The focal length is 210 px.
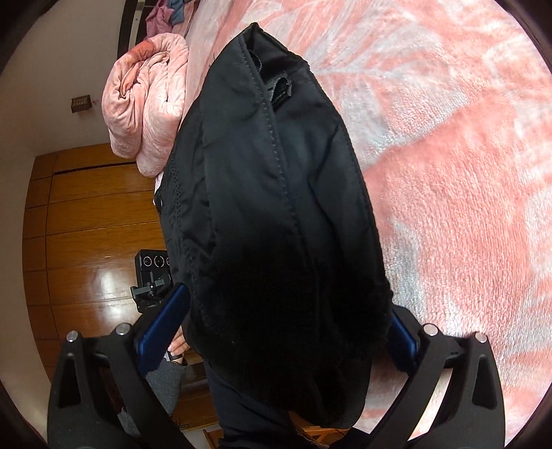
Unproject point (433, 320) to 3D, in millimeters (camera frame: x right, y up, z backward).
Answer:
(75, -45, -73)

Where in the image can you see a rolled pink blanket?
[145, 110]

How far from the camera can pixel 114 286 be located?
163.0 cm

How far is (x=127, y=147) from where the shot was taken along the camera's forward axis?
74.9 centimetres

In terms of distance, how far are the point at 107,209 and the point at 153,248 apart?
0.726 m

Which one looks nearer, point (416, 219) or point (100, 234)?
point (416, 219)

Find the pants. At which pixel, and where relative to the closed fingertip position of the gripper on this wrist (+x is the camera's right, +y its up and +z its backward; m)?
(276,225), offset (-0.001, 0.037, 0.055)

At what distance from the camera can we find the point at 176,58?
1.942 feet

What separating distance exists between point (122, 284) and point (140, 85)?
6.304ft

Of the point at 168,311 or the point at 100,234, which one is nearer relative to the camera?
the point at 168,311

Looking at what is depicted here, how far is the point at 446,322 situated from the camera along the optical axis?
0.067m

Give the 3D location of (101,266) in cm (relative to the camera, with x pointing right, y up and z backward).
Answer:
(-183.2, -42.1, -160.7)

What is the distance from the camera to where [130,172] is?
2.023 m

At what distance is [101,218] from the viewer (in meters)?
1.723

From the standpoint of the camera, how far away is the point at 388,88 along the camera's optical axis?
0.081 metres

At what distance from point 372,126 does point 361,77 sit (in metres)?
0.033

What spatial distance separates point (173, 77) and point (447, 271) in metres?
0.921

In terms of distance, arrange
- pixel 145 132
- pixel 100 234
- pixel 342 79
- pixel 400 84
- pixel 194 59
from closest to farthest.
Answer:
pixel 400 84 < pixel 342 79 < pixel 194 59 < pixel 145 132 < pixel 100 234

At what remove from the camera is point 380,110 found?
0.292ft
